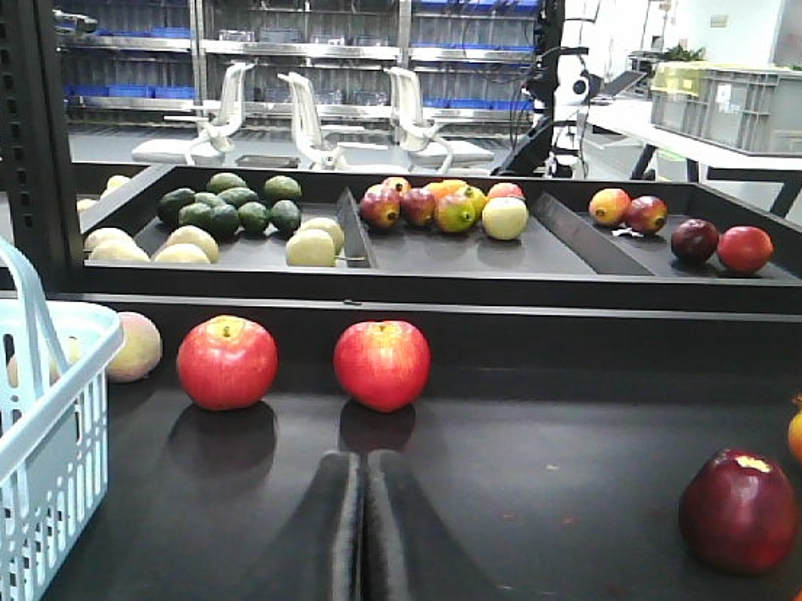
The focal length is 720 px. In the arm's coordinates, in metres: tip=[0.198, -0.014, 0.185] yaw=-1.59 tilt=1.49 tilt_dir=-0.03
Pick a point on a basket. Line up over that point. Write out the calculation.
Basket: at (2, 458)
Going straight down, the gripper lands: below the picture
Offset right in the picture: about -0.170 m
Offset up in the picture: about 0.210 m
Picture right, in the arm's axes = (cos(yaw), sin(yaw)) = (cos(-1.59), sin(-1.59)) = (-0.019, -1.000)
Picture up, in the arm's axes = (-sin(yaw), cos(yaw)) = (1.000, -0.019)
Move = offset right * picture right + offset up * picture up = -0.170 * (-0.019, -1.000) + 0.210 * (1.000, -0.019) = (0.213, 0.166) m
Goal = tip + move = (0.198, -0.014) + (0.213, 0.166) = (0.411, 0.152) m
Distance to move = sqrt(0.213^2 + 0.166^2) = 0.270 m
Already lined up (within 0.02 m)? 0.270 >= 0.02, so no
